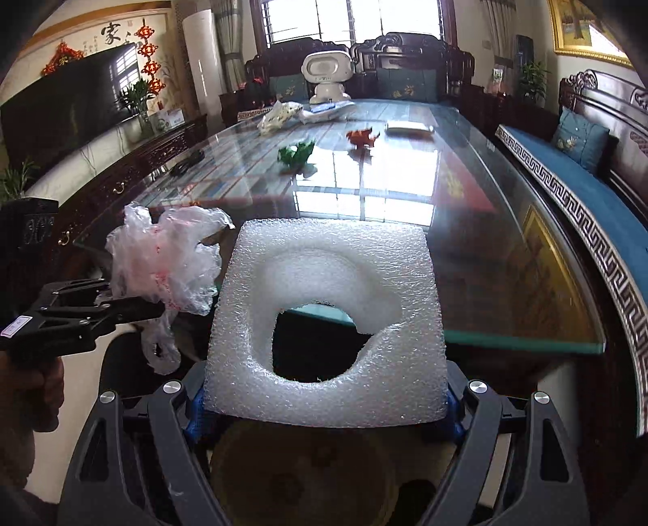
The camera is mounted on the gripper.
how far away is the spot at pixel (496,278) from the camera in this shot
0.194 m.

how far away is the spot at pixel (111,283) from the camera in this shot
0.142 m.

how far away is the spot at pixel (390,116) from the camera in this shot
0.715 m.

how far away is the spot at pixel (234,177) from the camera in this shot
0.417 m.

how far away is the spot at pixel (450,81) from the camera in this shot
1.454 m.

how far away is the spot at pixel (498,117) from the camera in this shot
1.085 m.

